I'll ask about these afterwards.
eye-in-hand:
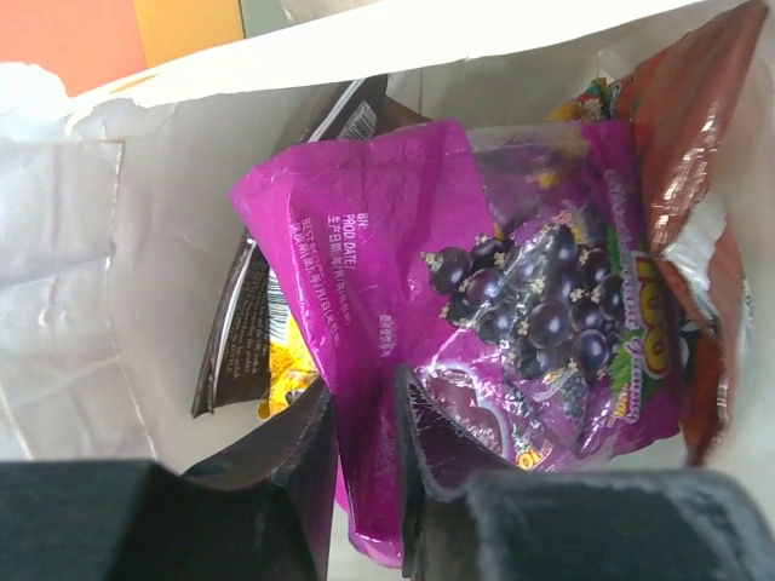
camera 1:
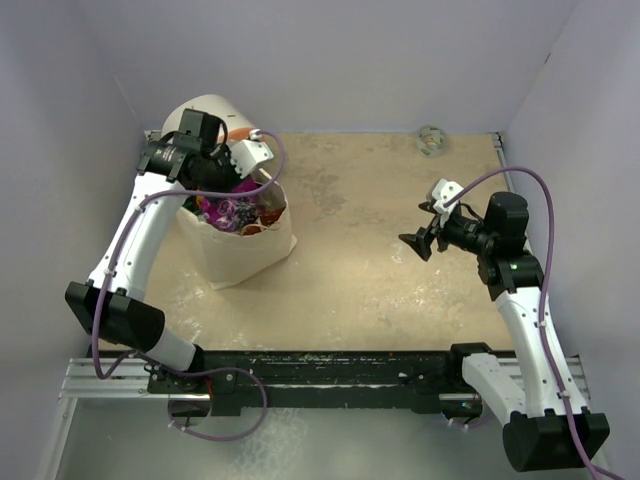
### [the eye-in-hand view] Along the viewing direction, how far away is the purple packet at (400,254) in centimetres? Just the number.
13.4

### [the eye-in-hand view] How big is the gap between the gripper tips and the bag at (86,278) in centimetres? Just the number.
9.5

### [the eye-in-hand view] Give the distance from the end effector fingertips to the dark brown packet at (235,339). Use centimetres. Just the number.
8.2

